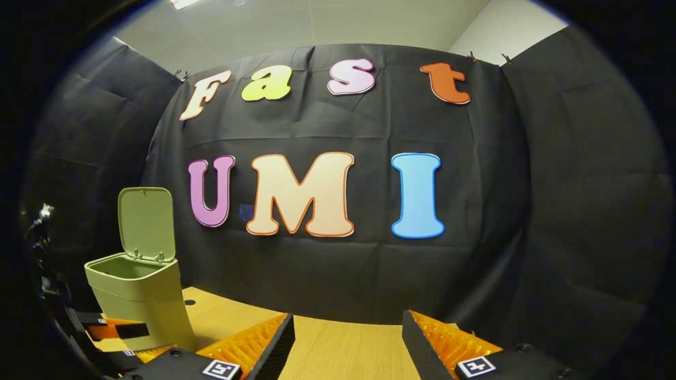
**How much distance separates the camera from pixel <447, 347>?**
7.7 cm, roughly.

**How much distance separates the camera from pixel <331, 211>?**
68.1 cm, roughly.

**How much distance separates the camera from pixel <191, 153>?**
81.1 cm, roughly.

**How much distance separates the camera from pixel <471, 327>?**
53.9 cm, roughly.

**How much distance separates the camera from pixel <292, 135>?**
76.4 cm, roughly.

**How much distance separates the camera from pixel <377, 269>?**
62.5 cm, roughly.

